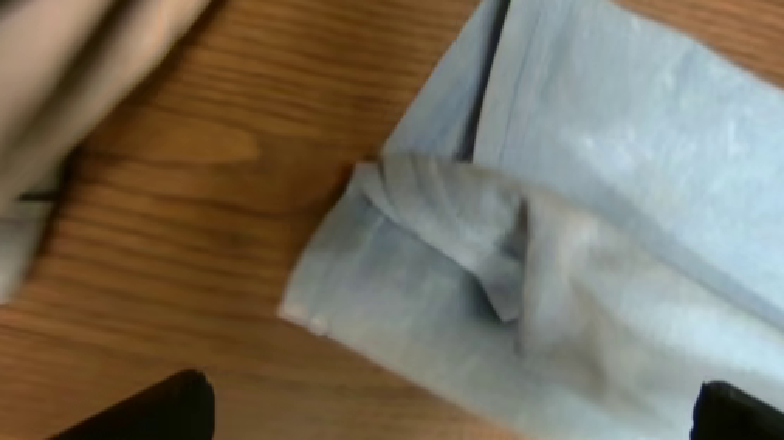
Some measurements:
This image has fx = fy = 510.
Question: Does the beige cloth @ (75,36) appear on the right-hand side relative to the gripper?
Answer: No.

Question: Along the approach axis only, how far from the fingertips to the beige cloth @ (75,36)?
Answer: About 3.7 cm.

